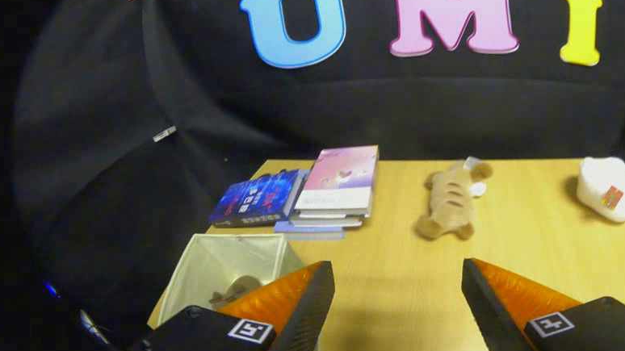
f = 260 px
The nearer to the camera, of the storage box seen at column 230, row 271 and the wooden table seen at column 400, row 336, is the wooden table.
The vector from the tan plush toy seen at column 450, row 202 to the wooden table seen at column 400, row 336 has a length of 12.2 inches.
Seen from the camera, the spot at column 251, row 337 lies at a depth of 2.9 inches.
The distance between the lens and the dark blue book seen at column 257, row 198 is 27.1 inches.
